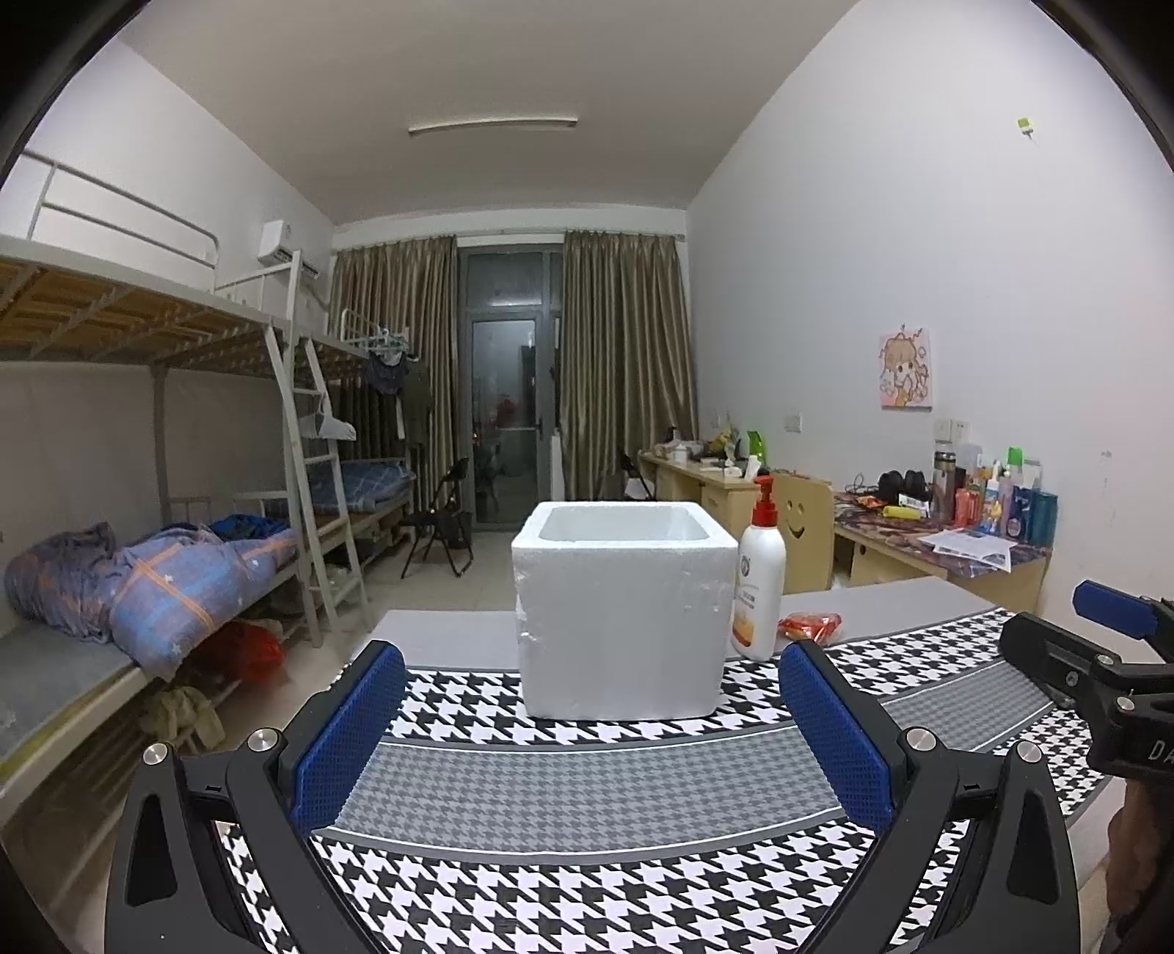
**Question:** Does moving the small orange-red soft packet seen at (x=811, y=624) to where the houndstooth table cloth seen at (x=588, y=776) is mean moving it farther from the camera or closer to the camera?
[A] closer [B] farther
**Answer:** [A] closer

**Question:** Is the white foam box seen at (x=622, y=605) narrow enough for the jaws at an opening of 0.089 m?
[A] Yes [B] No
**Answer:** [B] No

**Question:** Assuming the houndstooth table cloth seen at (x=588, y=776) stays put, should the white foam box seen at (x=622, y=605) be carried down or up in the picture to reach it?
[A] up [B] down
**Answer:** [B] down

**Question:** In terms of the image's left and right, which way does the small orange-red soft packet seen at (x=811, y=624) go to reach the houndstooth table cloth seen at (x=588, y=776)?
[A] left [B] right
**Answer:** [A] left

**Question:** In comparison with the white foam box seen at (x=622, y=605), is the small orange-red soft packet seen at (x=811, y=624) positioned left or right in the photo?
[A] left [B] right
**Answer:** [B] right

